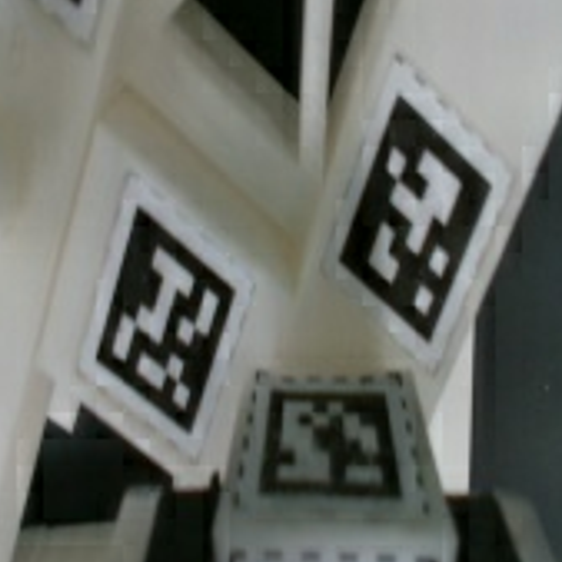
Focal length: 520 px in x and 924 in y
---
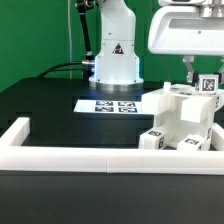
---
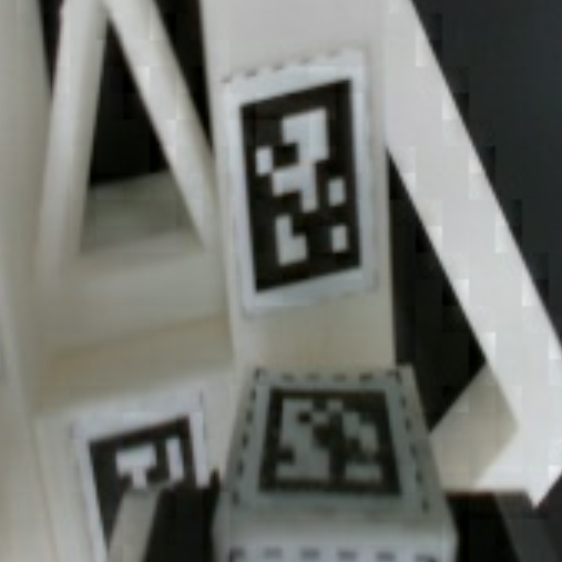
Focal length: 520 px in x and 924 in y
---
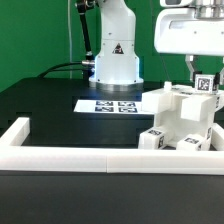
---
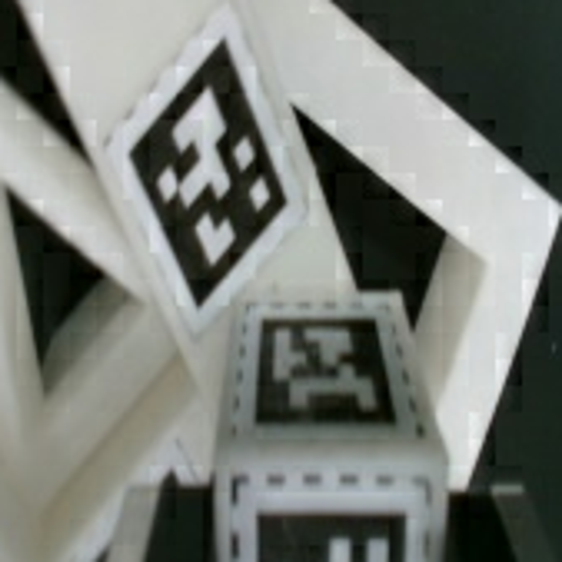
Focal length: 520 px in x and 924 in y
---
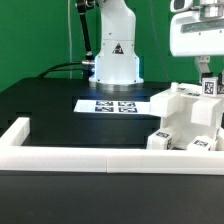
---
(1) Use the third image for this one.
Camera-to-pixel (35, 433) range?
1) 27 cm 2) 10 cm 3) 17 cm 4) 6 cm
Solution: 2) 10 cm
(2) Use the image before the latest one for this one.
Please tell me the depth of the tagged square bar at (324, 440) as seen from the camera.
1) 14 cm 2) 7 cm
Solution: 2) 7 cm
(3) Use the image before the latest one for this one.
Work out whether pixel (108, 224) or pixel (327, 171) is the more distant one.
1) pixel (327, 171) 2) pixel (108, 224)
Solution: 1) pixel (327, 171)
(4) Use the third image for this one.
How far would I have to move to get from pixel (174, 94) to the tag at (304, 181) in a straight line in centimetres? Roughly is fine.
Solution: 3 cm
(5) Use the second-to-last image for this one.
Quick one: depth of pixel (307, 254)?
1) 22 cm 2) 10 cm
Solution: 2) 10 cm
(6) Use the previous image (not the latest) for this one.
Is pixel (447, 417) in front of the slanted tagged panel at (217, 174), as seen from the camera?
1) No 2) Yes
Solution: 1) No
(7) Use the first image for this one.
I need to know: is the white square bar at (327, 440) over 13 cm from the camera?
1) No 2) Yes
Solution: 1) No
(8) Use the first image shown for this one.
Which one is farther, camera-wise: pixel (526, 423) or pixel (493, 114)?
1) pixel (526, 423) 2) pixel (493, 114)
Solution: 1) pixel (526, 423)
